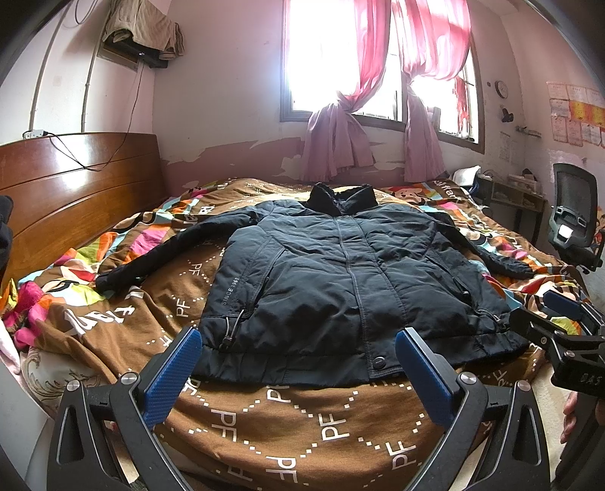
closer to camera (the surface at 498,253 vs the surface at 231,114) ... The surface at 498,253.
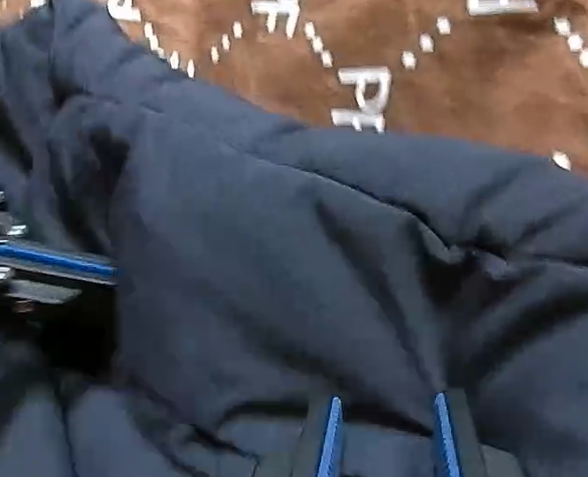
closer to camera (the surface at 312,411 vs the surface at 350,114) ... The surface at 312,411.
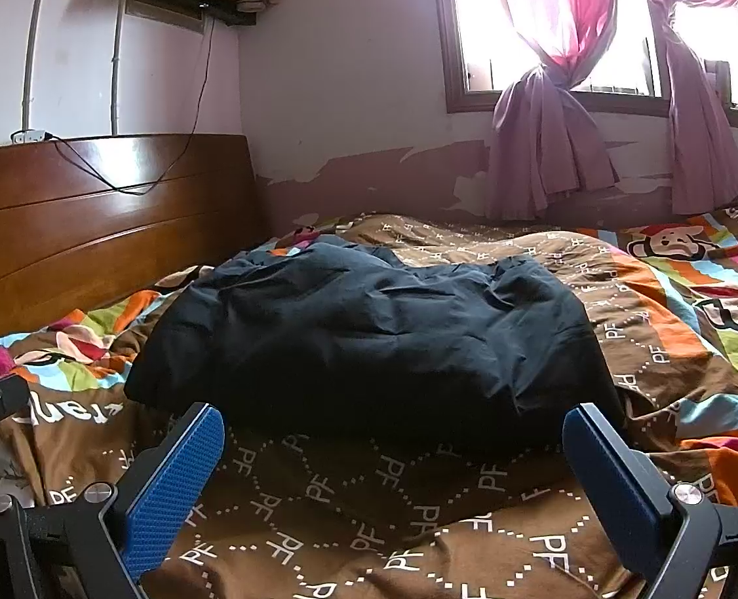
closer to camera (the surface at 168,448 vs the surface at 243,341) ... The surface at 168,448.
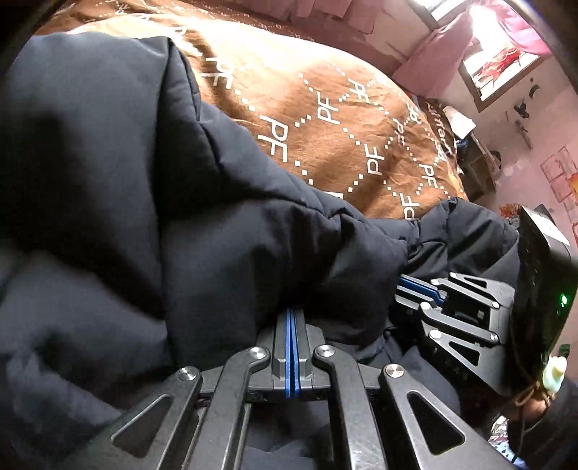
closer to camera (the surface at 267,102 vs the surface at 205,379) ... The surface at 205,379.
